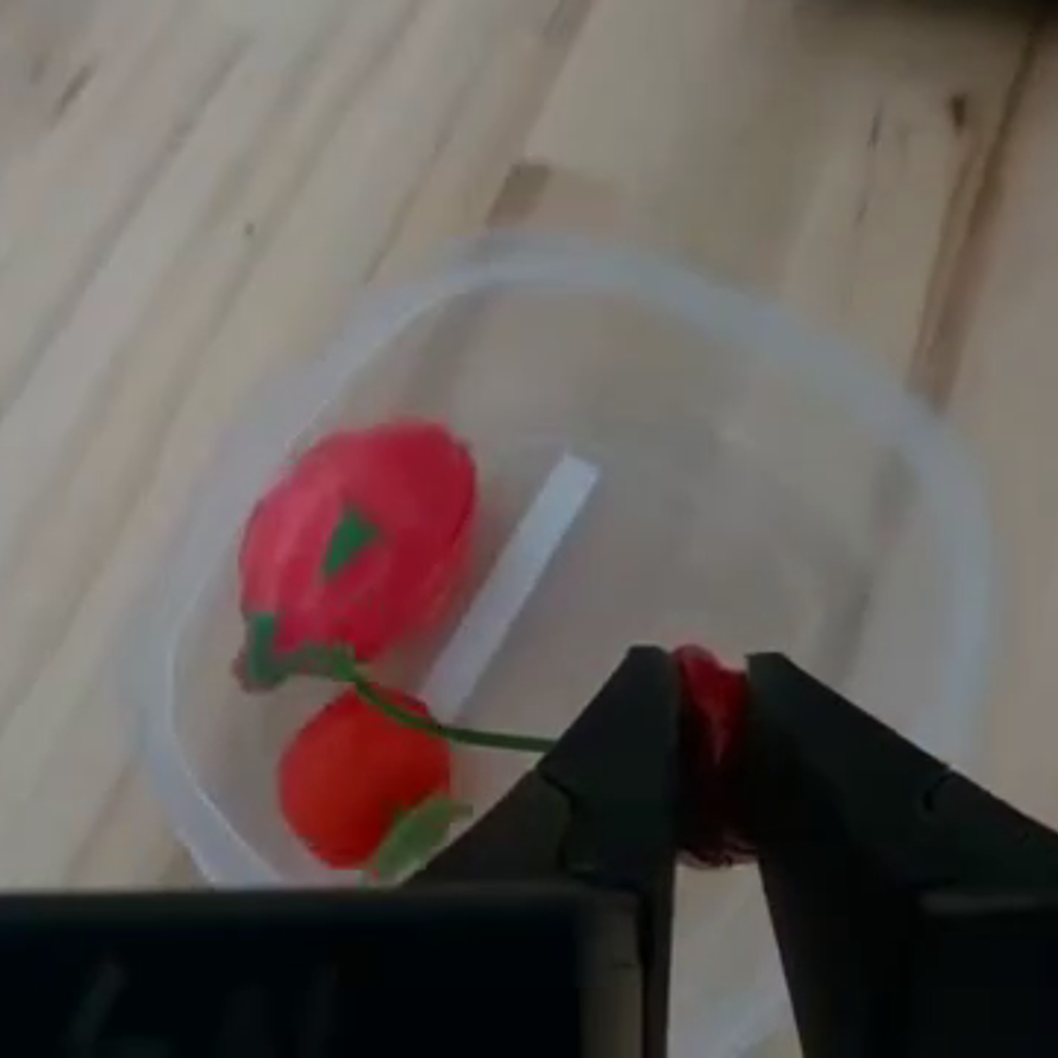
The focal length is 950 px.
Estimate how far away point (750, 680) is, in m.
0.099
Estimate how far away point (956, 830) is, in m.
0.065
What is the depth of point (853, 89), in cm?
30.3
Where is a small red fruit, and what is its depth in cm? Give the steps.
Location: (362, 765)
Edges: (292, 830), (410, 728)
Apparent span = sqrt((410 - 292)**2 + (830 - 728)**2) = 156 px
Physical span ~ 3.3 cm
Depth = focal length * physical span / apparent span = 950 * 3.3 / 156 = 20.1 cm
